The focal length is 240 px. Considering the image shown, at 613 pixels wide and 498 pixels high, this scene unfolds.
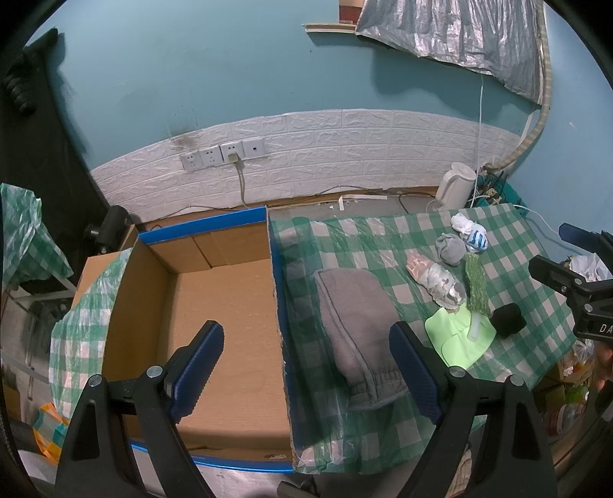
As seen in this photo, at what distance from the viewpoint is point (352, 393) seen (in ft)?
0.712

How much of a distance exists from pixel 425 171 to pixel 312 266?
2.934 ft

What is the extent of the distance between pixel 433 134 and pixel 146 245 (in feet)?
3.426

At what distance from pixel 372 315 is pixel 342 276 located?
0.073m

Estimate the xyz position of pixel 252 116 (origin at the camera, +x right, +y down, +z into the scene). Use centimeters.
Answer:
(-18.1, -48.9, 69.1)

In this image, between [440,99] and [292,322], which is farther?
[440,99]

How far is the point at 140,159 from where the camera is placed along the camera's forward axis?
727 mm

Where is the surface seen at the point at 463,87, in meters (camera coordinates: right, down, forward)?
(0.628, -0.673, 0.577)

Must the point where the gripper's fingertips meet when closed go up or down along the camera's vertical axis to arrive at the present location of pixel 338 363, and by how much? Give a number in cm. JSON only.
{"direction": "down", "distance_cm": 8.4}

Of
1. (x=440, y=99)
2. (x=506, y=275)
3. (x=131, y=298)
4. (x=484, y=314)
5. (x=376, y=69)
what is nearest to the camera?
(x=131, y=298)

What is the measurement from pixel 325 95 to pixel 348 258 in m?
0.614

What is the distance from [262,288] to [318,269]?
0.093 metres

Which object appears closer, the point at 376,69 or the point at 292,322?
the point at 292,322

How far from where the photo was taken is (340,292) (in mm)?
305

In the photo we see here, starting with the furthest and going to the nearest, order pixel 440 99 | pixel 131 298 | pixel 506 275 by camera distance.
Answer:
1. pixel 440 99
2. pixel 506 275
3. pixel 131 298

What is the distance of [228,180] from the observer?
89.4 centimetres

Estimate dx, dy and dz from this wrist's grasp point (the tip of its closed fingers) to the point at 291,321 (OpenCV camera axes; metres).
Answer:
(-0.018, 0.054, 0.188)

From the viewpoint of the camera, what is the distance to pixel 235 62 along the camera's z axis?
52.1cm

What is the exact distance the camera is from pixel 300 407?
25.1 cm

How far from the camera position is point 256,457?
0.198 m

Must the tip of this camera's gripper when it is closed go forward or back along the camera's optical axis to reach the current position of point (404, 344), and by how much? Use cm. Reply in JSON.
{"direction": "back", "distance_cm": 4.0}

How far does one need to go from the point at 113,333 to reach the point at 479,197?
51.37 inches

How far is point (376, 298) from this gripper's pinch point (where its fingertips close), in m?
0.193

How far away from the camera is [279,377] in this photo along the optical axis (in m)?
0.282

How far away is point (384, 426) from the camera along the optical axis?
0.734 ft

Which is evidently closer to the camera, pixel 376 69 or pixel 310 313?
pixel 310 313

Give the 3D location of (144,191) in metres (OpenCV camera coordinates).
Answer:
(-0.721, -0.299, 0.850)
